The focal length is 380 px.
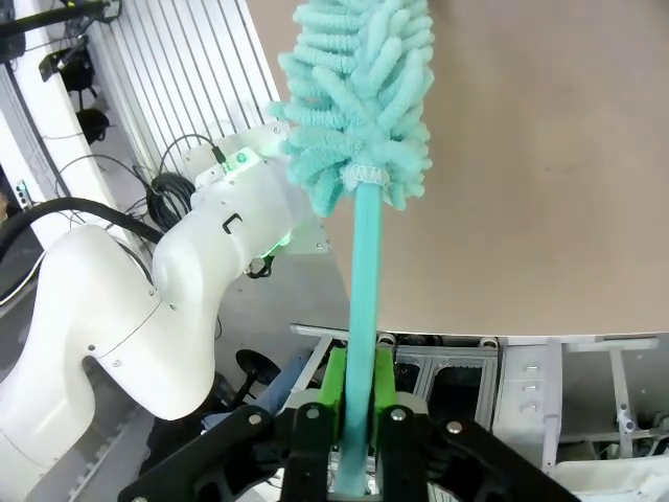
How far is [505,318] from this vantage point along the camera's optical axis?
0.43 metres

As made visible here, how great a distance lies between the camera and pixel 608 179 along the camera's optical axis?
29.1 centimetres

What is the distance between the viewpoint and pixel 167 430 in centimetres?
195.1

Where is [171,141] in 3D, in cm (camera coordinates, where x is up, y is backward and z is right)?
(22.5, -65.6, -30.8)

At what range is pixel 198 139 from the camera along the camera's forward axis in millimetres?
628

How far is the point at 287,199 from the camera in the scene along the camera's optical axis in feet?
1.92

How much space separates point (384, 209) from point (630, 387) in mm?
1897

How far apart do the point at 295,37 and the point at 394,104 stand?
0.27 m

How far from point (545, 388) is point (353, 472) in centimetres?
151.9

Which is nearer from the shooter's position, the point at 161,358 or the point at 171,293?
the point at 161,358

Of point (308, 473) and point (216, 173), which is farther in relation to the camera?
point (216, 173)

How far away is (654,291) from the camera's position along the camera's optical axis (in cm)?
32.3

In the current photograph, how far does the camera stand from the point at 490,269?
1.320 ft

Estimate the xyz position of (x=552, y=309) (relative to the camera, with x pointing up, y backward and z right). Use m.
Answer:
(-0.059, -0.396, 0.261)

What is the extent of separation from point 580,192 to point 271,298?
5.987 feet

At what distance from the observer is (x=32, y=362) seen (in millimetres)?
289

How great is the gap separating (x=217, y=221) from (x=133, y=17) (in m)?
0.45

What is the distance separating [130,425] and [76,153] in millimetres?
2336

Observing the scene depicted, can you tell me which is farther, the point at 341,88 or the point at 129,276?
the point at 129,276

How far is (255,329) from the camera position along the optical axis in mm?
2251

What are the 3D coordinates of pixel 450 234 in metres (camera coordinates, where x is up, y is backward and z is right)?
(0.027, -0.400, 0.128)

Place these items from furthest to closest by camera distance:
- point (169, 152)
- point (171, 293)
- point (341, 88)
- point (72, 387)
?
point (169, 152) > point (171, 293) > point (72, 387) > point (341, 88)

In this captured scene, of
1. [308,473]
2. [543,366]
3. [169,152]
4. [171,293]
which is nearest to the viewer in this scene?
[308,473]
